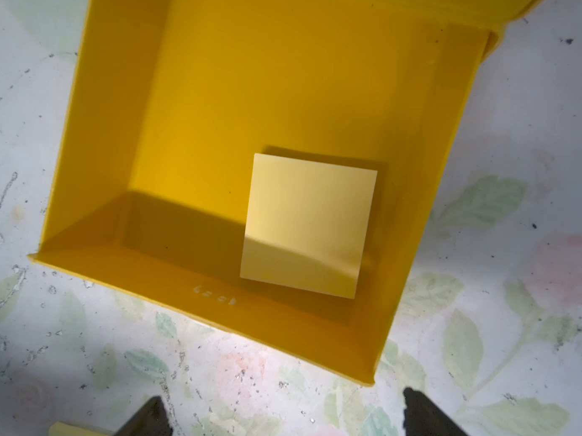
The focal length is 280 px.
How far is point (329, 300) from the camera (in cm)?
19.6
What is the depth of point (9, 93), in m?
0.218
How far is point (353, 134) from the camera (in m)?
0.188
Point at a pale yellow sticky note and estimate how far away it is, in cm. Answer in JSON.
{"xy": [309, 200], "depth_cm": 18.1}
